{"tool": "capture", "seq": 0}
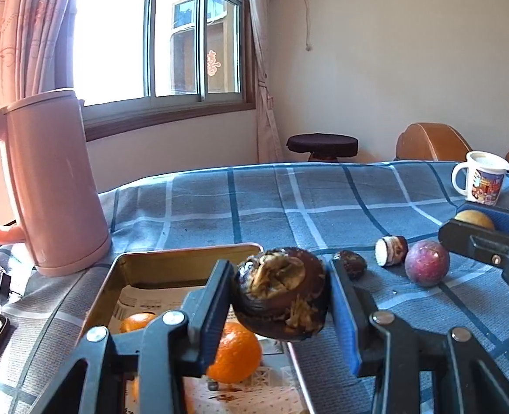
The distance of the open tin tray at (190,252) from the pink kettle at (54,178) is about 20.2 cm.
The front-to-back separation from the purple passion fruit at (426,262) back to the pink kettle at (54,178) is 4.4 cm.
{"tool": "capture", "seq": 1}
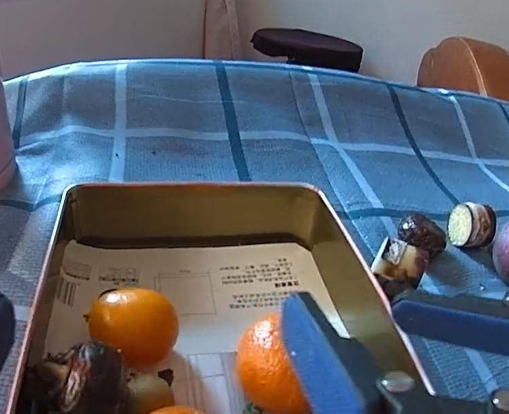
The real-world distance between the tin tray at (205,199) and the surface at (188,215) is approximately 1.5 cm.
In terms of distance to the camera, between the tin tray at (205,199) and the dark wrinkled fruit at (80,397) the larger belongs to the tin tray.
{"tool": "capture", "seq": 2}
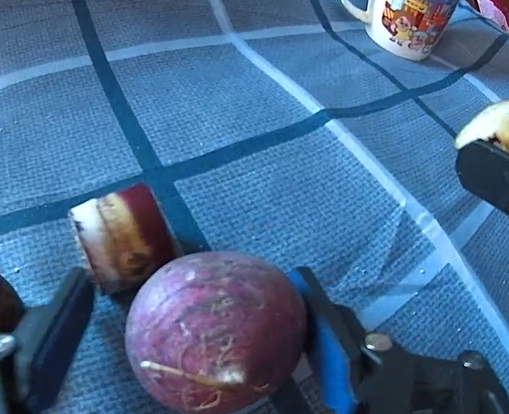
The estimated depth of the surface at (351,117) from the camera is 20.9 cm.
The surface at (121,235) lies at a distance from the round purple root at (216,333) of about 4.8 cm.
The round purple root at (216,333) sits 7.5 cm from the camera.
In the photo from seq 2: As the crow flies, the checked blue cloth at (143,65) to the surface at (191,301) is 17.6 cm.
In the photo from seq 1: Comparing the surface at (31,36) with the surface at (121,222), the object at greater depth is the surface at (31,36).
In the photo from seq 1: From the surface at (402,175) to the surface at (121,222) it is 27.6 cm.
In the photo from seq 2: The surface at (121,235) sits 10.3 cm from the camera.
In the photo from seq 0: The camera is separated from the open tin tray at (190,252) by 25.3 cm.
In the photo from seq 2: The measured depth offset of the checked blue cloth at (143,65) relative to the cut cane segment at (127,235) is 9.9 cm.
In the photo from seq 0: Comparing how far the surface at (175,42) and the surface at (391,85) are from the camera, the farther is the surface at (391,85).
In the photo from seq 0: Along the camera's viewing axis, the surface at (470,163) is 38.6 cm out.
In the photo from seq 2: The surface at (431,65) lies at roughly 29.4 cm from the camera.
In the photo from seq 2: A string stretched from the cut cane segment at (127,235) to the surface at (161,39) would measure 17.0 cm.
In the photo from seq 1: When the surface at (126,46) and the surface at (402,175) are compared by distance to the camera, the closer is the surface at (402,175).
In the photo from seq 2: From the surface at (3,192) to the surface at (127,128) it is 7.3 cm.
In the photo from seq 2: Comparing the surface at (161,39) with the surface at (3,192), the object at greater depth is the surface at (161,39).
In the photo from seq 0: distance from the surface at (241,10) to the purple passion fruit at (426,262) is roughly 249.7 cm
